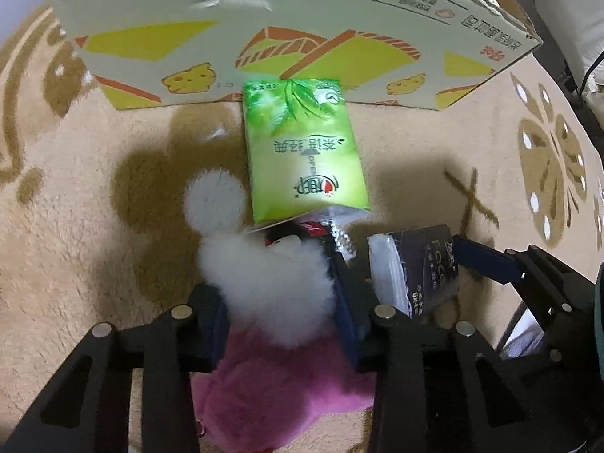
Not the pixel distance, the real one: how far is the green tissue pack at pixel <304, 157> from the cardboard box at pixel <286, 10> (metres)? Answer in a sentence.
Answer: The real-world distance between the green tissue pack at pixel <304, 157> and the cardboard box at pixel <286, 10> is approximately 0.062 m.
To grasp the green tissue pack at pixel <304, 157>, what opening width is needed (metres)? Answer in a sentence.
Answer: The span of the green tissue pack at pixel <304, 157> from edge to edge is 0.051 m.
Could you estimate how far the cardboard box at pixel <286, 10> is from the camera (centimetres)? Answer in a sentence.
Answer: From the viewpoint of this photo, the cardboard box at pixel <286, 10> is 8.6 cm away.
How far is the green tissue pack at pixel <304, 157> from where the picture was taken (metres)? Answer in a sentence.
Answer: Looking through the camera, the green tissue pack at pixel <304, 157> is about 0.120 m away.
